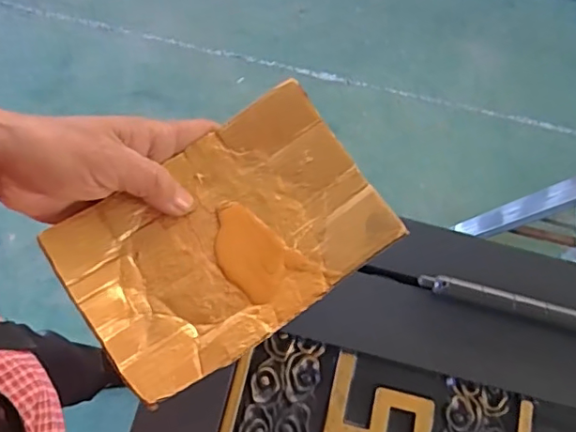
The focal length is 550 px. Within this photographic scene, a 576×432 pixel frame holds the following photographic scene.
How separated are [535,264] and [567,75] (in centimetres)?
118.0

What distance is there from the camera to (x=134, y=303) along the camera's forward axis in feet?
0.954

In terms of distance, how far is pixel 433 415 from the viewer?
48.7cm

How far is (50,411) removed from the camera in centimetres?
40.7

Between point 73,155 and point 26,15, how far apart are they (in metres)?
1.340

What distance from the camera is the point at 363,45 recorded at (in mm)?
1479

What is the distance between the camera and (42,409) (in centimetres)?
40.1

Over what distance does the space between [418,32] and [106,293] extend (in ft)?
4.540

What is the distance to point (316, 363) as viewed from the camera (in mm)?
496

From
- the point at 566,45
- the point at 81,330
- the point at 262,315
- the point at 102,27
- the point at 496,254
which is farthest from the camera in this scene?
the point at 566,45

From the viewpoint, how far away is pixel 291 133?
0.319m

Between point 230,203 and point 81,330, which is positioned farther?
point 81,330

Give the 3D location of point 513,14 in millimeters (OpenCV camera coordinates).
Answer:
(627, -560, 1525)

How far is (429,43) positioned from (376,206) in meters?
1.299

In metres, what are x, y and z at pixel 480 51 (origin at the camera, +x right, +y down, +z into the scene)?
(0.520, -0.444, 1.481)

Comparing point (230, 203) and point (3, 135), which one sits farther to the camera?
point (230, 203)

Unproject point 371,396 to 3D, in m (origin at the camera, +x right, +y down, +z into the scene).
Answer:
(0.075, 0.162, 0.493)

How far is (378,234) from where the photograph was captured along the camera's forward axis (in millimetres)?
306

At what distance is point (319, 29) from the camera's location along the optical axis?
1497 millimetres

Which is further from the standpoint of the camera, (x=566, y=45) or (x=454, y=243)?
(x=566, y=45)

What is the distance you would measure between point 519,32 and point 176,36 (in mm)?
937

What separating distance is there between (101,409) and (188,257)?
38.25 inches

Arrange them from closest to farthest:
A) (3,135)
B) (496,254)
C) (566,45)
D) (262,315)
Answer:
(3,135) < (262,315) < (496,254) < (566,45)
